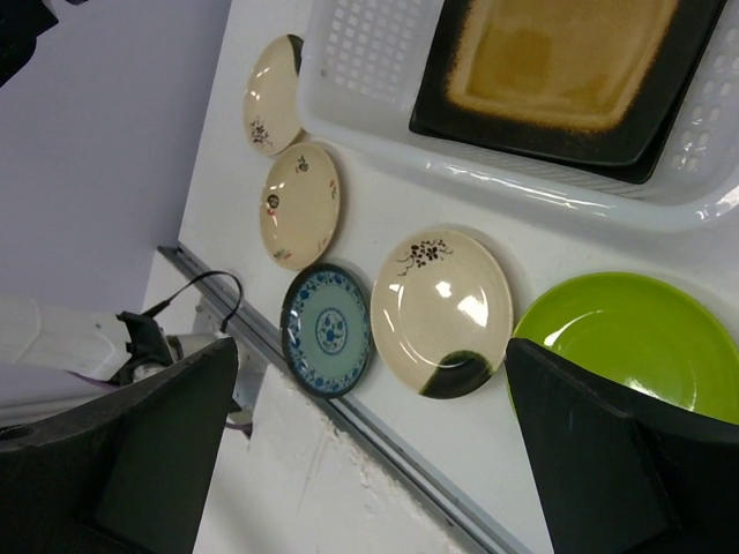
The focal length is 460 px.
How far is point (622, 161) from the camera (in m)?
0.28
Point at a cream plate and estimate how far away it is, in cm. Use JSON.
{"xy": [442, 308], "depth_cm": 41.5}
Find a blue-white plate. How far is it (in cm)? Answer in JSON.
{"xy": [325, 320], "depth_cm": 51.7}
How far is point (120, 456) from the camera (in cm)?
8.2
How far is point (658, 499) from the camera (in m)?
0.07
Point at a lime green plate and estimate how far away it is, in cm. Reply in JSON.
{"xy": [629, 328], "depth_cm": 30.9}
